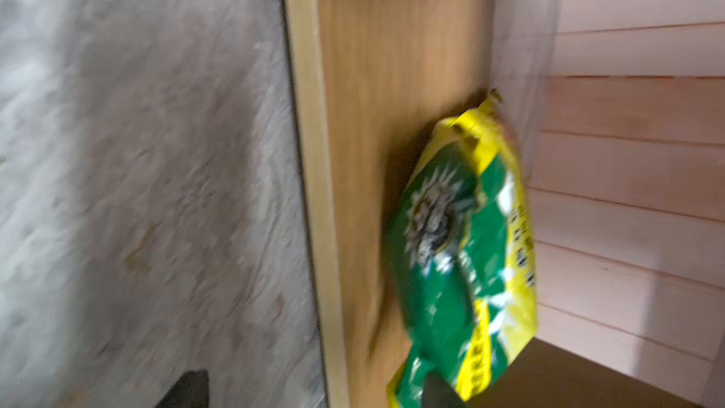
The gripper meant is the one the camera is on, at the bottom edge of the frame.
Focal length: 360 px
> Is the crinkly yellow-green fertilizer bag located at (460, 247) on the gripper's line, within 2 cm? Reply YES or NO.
NO
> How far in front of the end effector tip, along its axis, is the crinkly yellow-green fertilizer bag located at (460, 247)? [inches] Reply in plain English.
Along the gripper's pointing direction, the crinkly yellow-green fertilizer bag located at (460, 247) lies ahead of the fingertips by 1.5 in.
